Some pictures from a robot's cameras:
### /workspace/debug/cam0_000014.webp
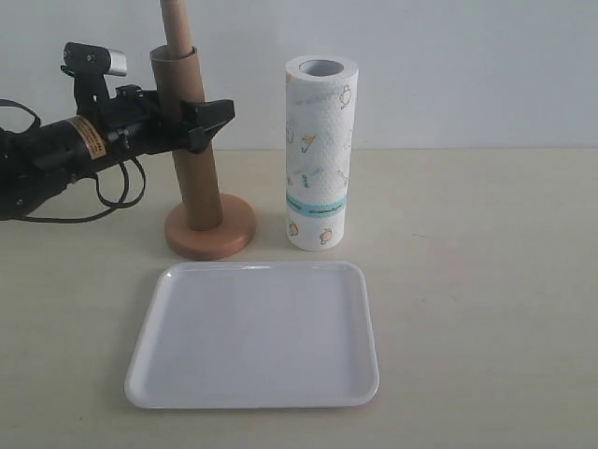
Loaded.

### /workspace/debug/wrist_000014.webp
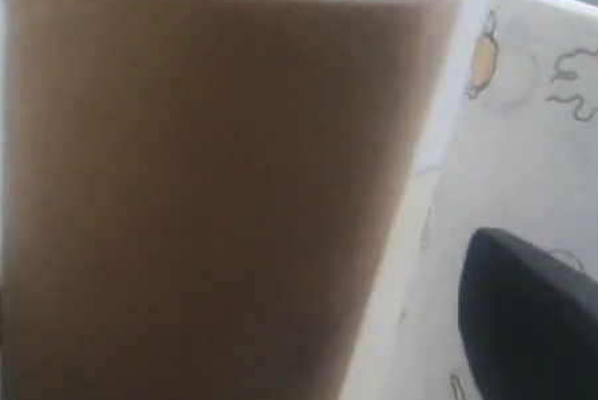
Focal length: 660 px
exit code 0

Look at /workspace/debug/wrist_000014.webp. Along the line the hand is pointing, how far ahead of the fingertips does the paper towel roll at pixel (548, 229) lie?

Along the tool axis, the paper towel roll at pixel (548, 229) sits beyond the tool tip by 5.4 centimetres.

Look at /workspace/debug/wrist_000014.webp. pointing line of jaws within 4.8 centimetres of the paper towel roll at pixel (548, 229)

No

